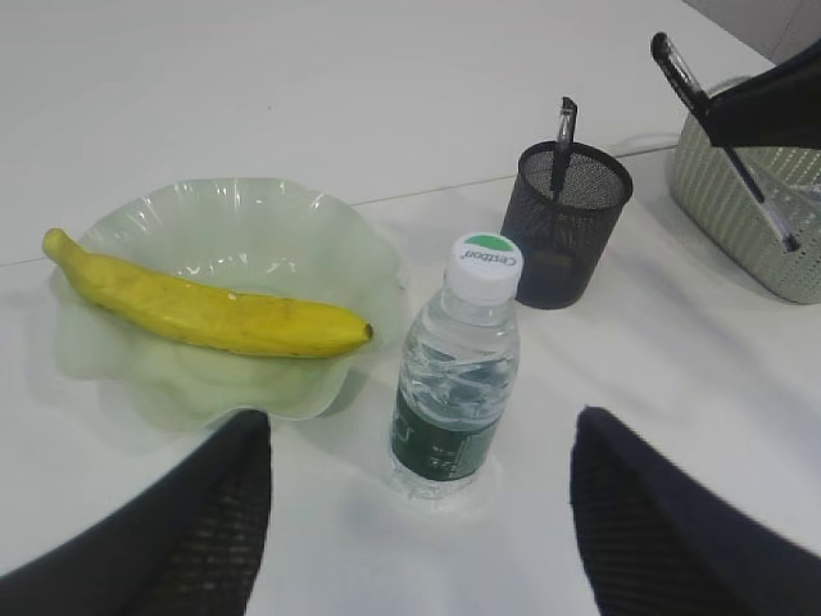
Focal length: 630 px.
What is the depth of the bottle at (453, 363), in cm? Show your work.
Real span ≈ 5.7 cm
Opposite edges: (401, 355), (515, 373)
Span in pixels = √((515 - 401)² + (373 - 355)²) = 115 px
Distance from the camera = focal length · real span / span in pixels = 630 · 5.7 / 115 = 31.2 cm
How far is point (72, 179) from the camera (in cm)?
54.6
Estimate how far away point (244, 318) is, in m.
0.414
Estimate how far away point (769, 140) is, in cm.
32.2
